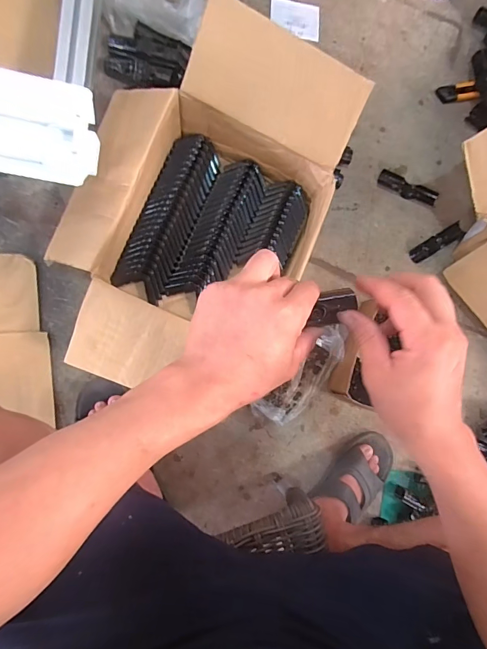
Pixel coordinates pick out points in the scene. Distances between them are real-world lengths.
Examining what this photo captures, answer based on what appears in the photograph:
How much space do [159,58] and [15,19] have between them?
22.6 centimetres

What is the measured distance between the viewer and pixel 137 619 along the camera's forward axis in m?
0.350

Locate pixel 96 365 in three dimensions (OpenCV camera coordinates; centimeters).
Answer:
(-22.1, 6.4, 59.3)

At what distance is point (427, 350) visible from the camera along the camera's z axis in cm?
27.5

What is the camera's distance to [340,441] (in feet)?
2.421

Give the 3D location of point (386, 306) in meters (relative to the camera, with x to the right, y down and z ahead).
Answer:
(0.116, -0.014, 0.307)

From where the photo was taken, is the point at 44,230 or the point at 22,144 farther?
the point at 44,230

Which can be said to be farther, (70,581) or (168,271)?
(168,271)

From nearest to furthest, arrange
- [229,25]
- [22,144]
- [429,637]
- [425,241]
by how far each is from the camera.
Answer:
[429,637], [22,144], [229,25], [425,241]

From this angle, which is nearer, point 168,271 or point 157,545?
point 157,545

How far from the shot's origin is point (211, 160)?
72.5 cm

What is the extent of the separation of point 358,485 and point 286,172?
592mm

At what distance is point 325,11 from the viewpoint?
824mm

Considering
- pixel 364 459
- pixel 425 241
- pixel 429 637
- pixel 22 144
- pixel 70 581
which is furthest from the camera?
pixel 425 241

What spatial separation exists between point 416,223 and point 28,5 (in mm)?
773

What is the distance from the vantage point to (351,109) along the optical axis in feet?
1.994

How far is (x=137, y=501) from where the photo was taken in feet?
1.225

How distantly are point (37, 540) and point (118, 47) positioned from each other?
0.817 metres

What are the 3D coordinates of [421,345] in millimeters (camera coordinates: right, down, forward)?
(132, 16, 278)

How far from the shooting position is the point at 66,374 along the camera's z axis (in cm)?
69.0

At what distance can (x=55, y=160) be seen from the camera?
537mm

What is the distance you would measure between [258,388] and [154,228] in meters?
0.484

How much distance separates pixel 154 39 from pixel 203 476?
80.4 centimetres
